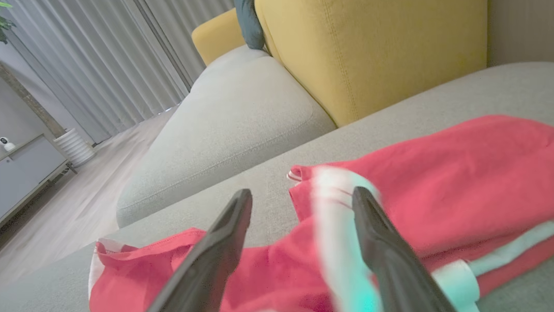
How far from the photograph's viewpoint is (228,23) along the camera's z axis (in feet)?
8.329

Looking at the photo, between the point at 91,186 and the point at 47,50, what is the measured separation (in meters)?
2.262

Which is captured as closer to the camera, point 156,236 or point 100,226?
point 156,236

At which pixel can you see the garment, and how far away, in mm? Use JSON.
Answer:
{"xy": [485, 176], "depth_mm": 159}

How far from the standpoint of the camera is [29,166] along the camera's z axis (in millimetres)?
2356

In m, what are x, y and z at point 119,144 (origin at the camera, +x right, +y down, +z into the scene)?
(-1.824, -0.132, 3.114)

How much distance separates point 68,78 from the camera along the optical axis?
343.7 centimetres

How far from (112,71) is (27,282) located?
12.129ft

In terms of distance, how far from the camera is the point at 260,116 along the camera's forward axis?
620 mm

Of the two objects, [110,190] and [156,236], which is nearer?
[156,236]

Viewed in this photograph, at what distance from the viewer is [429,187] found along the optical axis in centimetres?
16.7

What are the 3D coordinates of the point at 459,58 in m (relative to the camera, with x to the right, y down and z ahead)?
(0.336, -0.182, 0.452)

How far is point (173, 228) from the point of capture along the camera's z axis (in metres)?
0.332

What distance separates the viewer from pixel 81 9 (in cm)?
314.2

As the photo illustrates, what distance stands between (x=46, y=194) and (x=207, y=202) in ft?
10.302

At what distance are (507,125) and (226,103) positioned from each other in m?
0.720

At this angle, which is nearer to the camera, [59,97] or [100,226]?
[100,226]

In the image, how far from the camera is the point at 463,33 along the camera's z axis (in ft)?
1.422
